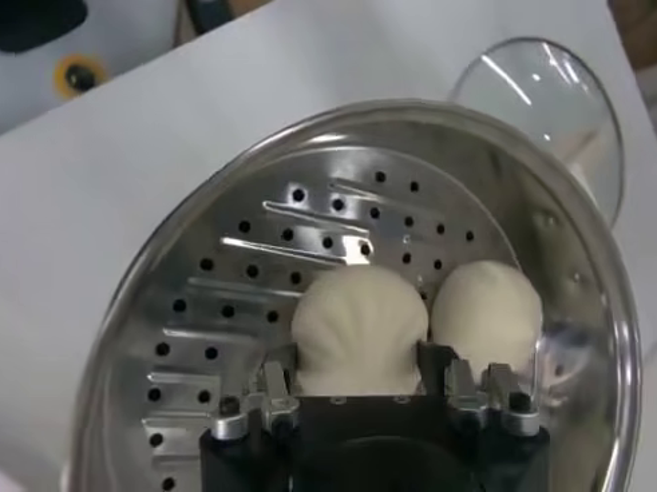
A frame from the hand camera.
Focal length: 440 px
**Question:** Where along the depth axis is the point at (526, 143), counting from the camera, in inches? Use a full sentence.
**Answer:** The point at (526, 143) has a depth from the camera of 8.6 inches.

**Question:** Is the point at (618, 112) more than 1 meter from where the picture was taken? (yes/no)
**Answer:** No.

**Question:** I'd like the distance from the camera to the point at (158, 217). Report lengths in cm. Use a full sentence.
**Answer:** The depth of the point at (158, 217) is 36.2 centimeters.

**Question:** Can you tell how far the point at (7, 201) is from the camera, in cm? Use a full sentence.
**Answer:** Along the camera's viewing axis, the point at (7, 201) is 32.4 centimeters out.

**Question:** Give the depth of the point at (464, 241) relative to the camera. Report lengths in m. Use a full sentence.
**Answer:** The distance from the camera to the point at (464, 241) is 0.296 meters.

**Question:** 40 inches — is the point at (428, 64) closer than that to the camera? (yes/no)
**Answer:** Yes.

